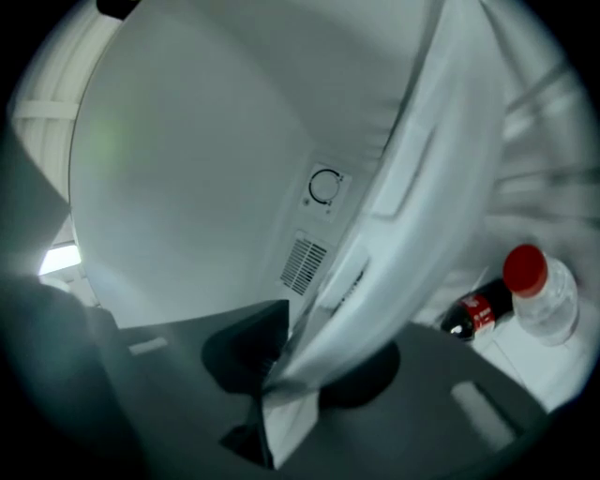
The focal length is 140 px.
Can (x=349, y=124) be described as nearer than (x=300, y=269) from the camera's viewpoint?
Yes

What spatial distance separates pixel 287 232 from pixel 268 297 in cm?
12.1

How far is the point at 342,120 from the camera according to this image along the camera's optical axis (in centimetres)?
8.8

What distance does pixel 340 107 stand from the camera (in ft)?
0.245

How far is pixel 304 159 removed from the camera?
0.515ft

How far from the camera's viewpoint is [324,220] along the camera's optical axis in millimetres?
178

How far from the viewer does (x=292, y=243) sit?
200mm

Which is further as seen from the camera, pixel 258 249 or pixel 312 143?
pixel 258 249

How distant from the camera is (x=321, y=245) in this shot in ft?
0.608

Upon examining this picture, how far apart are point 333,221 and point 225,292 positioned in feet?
0.518

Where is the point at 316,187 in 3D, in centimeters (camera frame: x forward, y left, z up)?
(17.4, -1.7, 6.3)

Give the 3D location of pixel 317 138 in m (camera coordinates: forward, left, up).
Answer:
(0.130, -0.015, 0.104)

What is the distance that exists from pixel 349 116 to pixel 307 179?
0.098 meters

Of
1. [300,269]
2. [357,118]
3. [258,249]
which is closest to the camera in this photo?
[357,118]

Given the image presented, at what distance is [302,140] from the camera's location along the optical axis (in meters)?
0.136

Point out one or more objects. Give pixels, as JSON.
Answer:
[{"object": "clear bottle", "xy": [538, 291]}, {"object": "cola bottle", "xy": [477, 311]}]

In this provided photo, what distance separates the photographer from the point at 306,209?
184mm

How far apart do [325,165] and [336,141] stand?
0.138 feet
